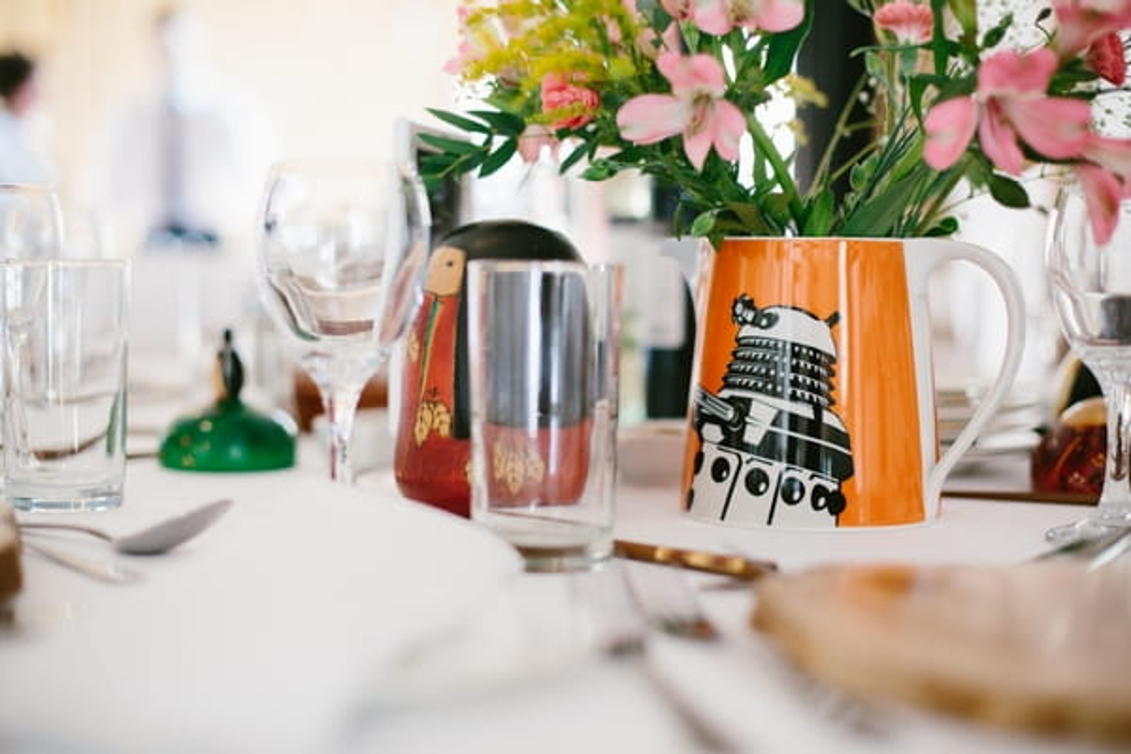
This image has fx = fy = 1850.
Give me the depth of the stemmed wine glass at (x=342, y=272).
[A] 49.4 cm
[B] 85.3 cm
[B] 85.3 cm

the stemmed wine glass at (x=342, y=272) how wide
[A] 7.4 cm
[B] 16.2 cm
[A] 7.4 cm

What's the end-to-end length of the matryoshka doll?
[A] 25.5 cm
[B] 14.2 cm
[B] 14.2 cm

Which is nearer to us in this shot, the matryoshka doll or the fork at (x=698, y=626)?
[A] the matryoshka doll
[B] the fork
[B] the fork

